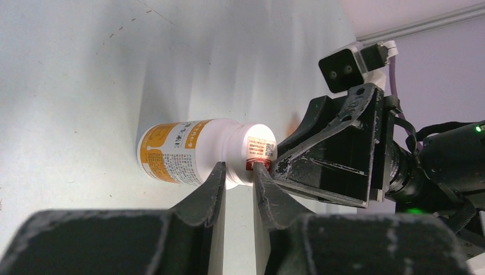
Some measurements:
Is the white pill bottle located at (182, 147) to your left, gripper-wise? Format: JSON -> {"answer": true}
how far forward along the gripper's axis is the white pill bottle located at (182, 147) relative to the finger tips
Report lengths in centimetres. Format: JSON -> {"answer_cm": 1.9}
